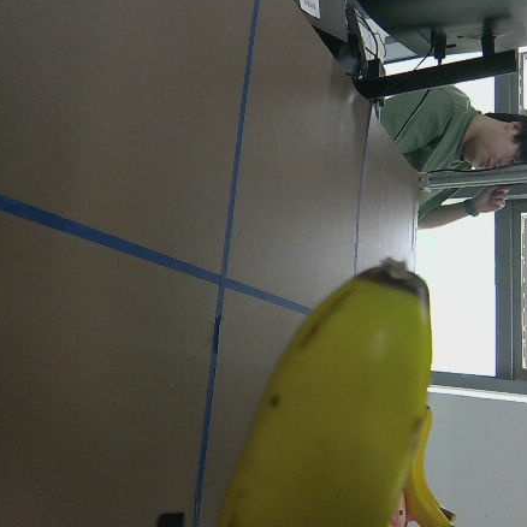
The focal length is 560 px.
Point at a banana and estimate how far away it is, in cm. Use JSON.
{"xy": [336, 427], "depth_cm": 11.2}
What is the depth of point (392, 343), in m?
0.116
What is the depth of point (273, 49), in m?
0.692
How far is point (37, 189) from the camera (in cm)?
38.6
